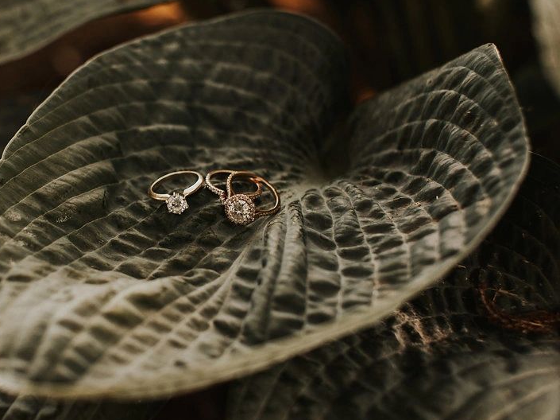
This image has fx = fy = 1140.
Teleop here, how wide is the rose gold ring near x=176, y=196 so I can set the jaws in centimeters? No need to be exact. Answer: approximately 2 centimeters
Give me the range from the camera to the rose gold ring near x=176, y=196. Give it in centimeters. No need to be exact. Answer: approximately 44 centimeters
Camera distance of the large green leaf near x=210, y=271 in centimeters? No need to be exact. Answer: approximately 42 centimeters
